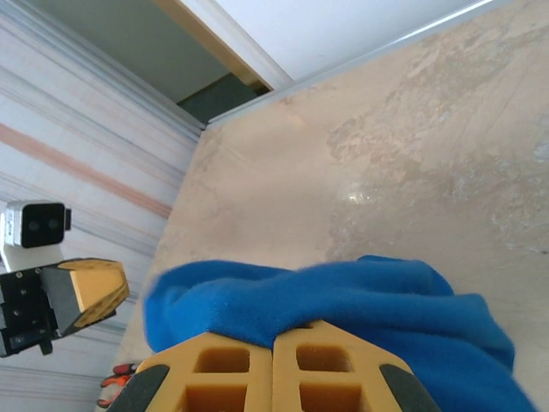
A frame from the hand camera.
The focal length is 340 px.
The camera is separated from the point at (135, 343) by 68.0 centimetres.
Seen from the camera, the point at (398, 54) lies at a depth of 51.6 centimetres.
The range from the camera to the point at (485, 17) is 43.3 centimetres.
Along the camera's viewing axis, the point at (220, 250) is 61.1 centimetres out.
